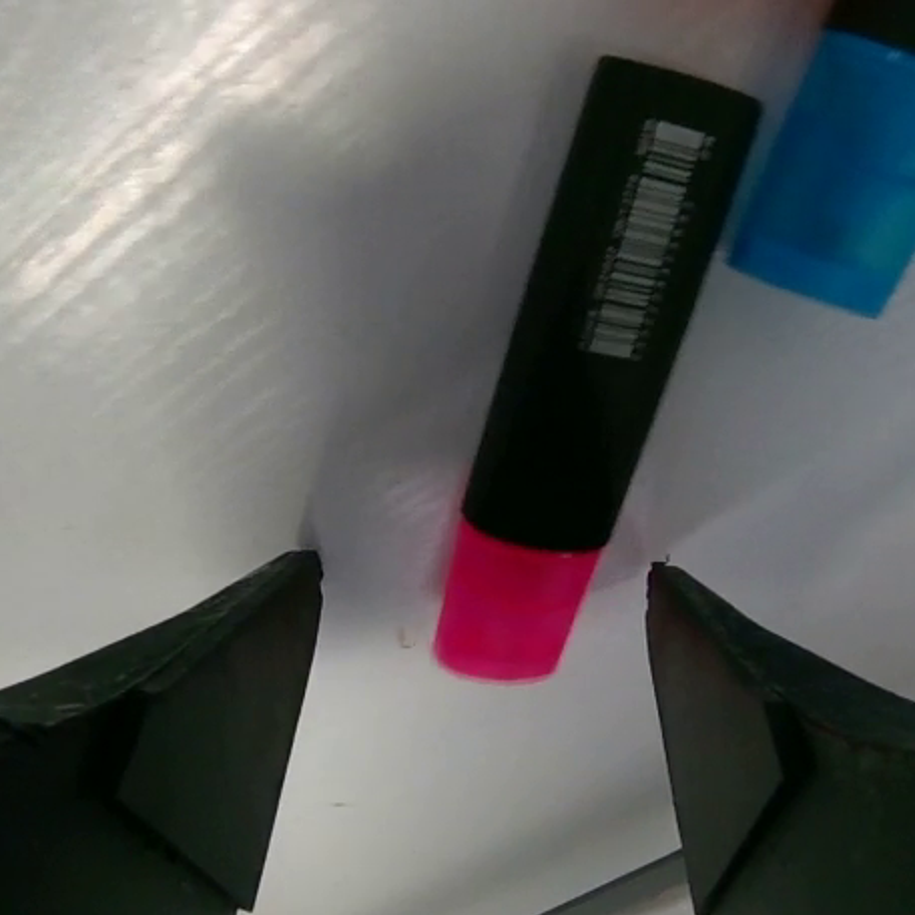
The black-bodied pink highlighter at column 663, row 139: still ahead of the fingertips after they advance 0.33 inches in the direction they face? yes
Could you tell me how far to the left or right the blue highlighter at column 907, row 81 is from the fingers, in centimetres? 5.6 centimetres right
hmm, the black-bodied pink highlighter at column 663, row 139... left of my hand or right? right
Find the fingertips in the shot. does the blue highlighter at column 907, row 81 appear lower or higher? higher
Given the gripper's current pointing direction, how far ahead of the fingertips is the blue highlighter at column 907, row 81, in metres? approximately 0.019 metres
